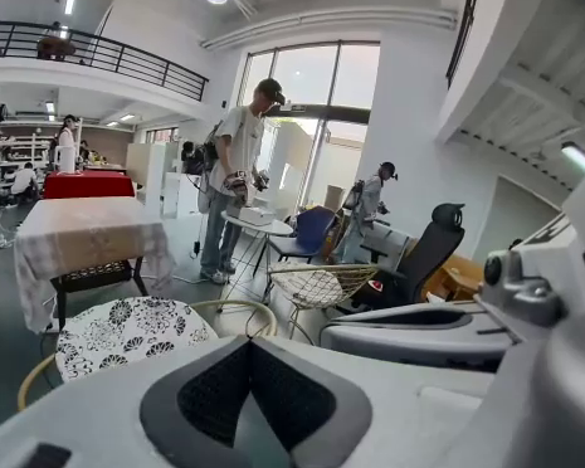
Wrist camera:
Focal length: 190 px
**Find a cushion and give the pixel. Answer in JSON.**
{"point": [126, 331]}

